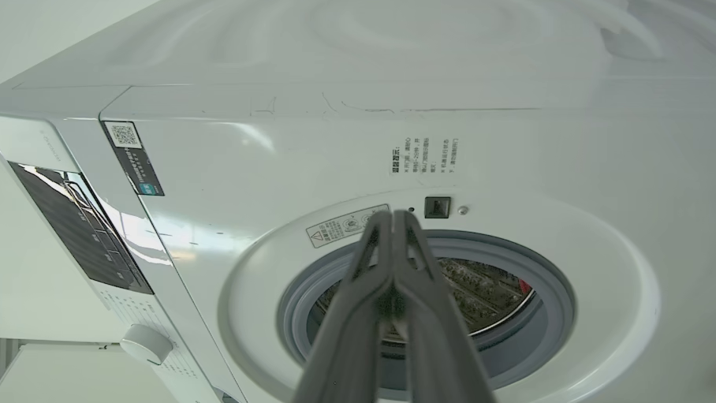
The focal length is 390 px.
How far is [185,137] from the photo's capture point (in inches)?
11.18

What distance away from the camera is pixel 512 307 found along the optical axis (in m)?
0.57

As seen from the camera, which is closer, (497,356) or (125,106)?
(125,106)

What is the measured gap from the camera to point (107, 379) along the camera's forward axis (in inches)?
52.94

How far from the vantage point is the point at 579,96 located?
0.26 meters

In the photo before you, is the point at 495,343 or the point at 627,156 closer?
the point at 627,156

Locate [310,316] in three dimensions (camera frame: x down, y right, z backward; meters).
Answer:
(0.131, -0.054, -0.450)

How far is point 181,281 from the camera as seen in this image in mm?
393

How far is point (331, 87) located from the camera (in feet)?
0.97

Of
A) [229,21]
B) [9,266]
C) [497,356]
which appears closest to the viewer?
[229,21]

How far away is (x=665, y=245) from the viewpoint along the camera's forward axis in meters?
0.32

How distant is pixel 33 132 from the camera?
29.7cm

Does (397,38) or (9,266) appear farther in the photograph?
(9,266)

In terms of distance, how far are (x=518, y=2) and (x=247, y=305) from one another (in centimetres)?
51.2

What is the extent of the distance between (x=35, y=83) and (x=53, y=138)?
7.2cm

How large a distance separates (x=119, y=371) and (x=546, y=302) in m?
1.47

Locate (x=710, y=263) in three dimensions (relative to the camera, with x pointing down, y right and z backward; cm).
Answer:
(5.8, 32.9, -33.1)

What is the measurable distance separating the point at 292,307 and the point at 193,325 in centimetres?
11.1

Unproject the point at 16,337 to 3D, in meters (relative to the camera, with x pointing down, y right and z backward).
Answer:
(0.494, -1.238, -1.460)

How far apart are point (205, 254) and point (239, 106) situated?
0.15 m

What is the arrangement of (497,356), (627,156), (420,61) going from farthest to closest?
(497,356), (420,61), (627,156)

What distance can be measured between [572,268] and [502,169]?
168 mm

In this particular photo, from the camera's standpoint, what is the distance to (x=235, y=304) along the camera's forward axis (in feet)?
1.41
